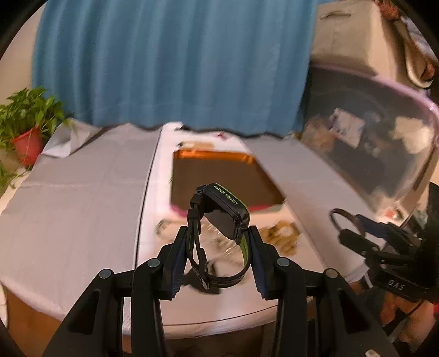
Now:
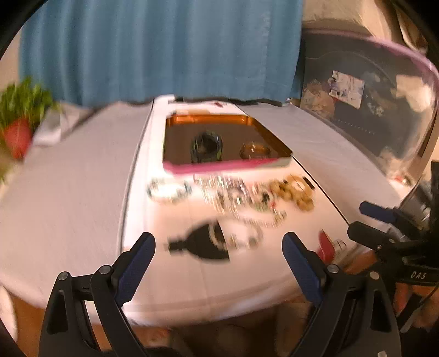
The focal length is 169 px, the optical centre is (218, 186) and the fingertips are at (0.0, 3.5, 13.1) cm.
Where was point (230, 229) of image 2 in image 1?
[223, 268]
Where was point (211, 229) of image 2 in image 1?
[208, 266]
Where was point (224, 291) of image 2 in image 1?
[215, 314]
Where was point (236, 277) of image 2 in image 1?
[226, 304]
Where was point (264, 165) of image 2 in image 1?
[258, 210]
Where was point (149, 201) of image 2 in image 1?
[157, 238]
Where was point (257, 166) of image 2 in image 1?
[252, 211]
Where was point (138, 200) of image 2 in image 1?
[148, 236]
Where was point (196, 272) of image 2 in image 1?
[193, 299]
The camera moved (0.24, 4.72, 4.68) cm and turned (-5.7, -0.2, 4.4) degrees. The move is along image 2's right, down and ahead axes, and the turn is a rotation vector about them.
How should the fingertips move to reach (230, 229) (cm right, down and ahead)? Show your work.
Match in image 1: (223, 268)
Lens distortion: too large to triangulate
Depth ~ 19.7 cm
Right of the camera = (x - centre x) * depth / focal length = (230 - 218) * 19.7 / 169 = 1.4 cm
Down from the camera = (y - centre y) * depth / focal length = (229 - 186) * 19.7 / 169 = 5.0 cm
Offset = (right, down, depth) - fingertips = (1.4, 5.0, 19.7) - (0.0, 3.5, 13.1) = (1.4, 1.5, 6.6) cm
If I closed now, would that point be between the fingertips? no
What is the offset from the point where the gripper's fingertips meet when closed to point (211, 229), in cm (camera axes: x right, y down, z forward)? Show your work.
Match in image 1: (208, 266)
Lens distortion: too large to triangulate
Depth ~ 19.4 cm
Right of the camera ~ -0.8 cm
Down from the camera ~ 5.1 cm
Offset = (right, down, depth) - fingertips = (-0.8, 5.1, 19.4) - (0.0, 3.5, 13.1) = (-0.8, 1.6, 6.3) cm
If I closed now, would that point be between the fingertips? no
